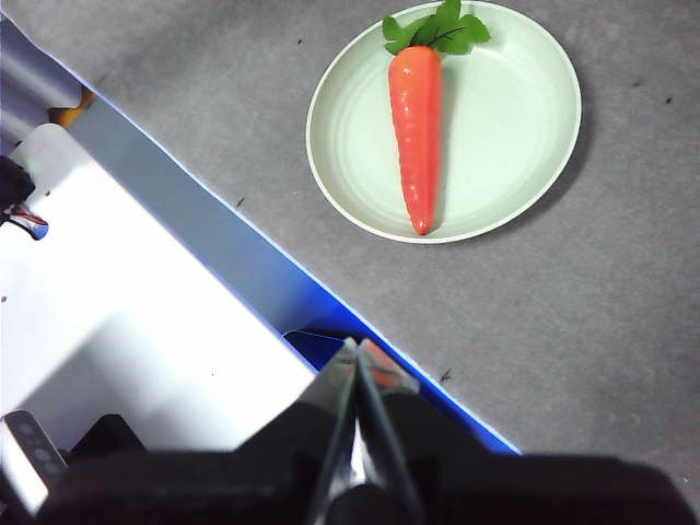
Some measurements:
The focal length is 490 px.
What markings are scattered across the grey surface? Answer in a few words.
Small dark specks
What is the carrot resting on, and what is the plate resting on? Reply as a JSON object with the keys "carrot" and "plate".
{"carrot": "on the plate", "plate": "on the grey surface"}
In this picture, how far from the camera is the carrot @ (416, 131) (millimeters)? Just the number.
360
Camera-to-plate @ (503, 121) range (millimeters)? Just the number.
372
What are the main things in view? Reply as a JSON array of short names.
["carrot", "plate", "grey surface", "white and blue structure", "gripper"]
